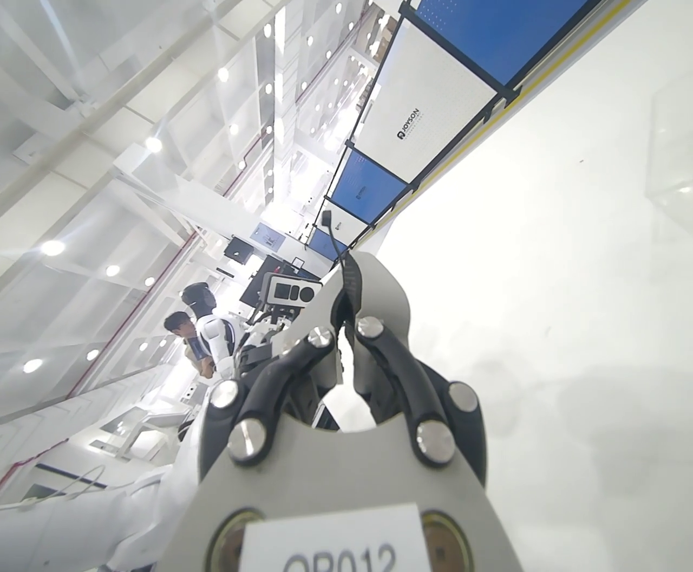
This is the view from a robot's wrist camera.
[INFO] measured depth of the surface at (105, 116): 487.6cm
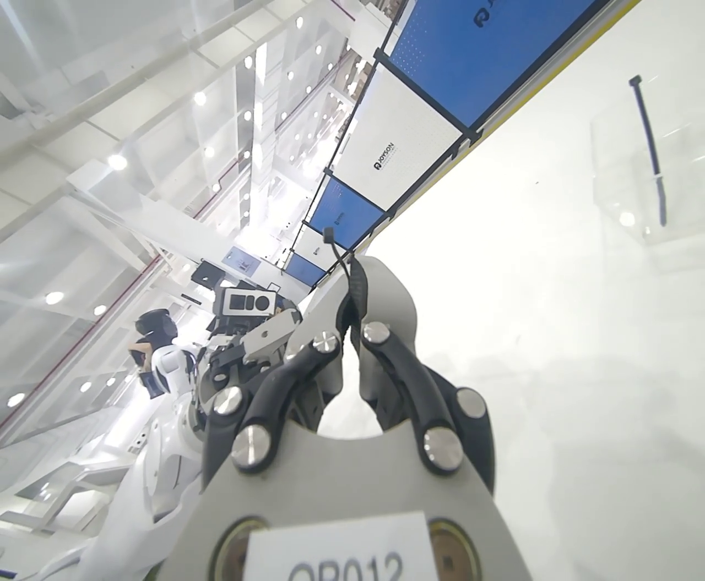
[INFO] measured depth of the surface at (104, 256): 592.1cm
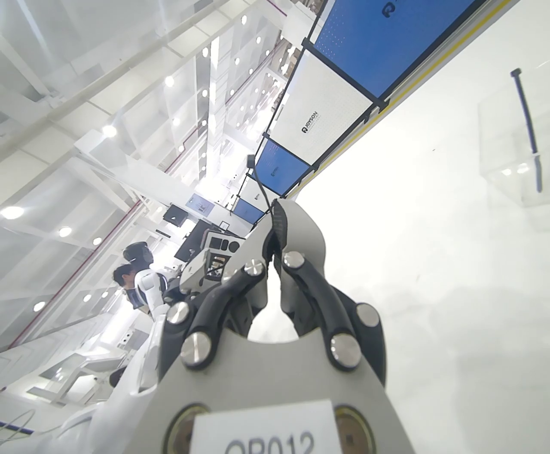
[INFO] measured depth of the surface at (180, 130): 718.5cm
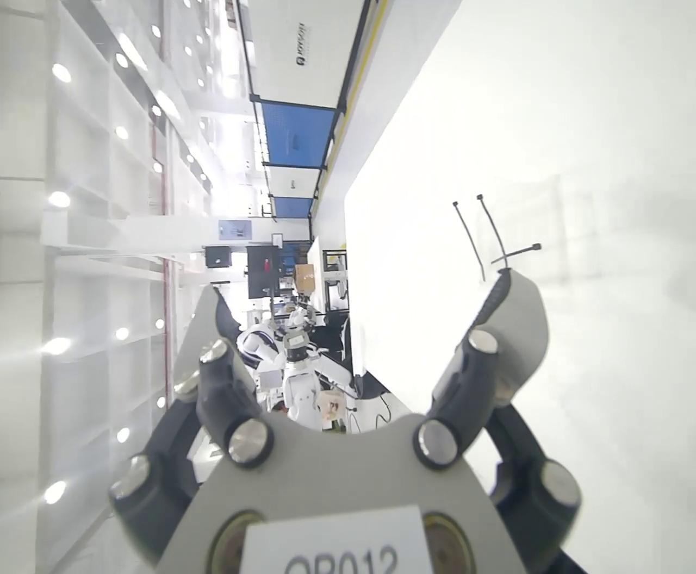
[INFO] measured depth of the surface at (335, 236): 372.7cm
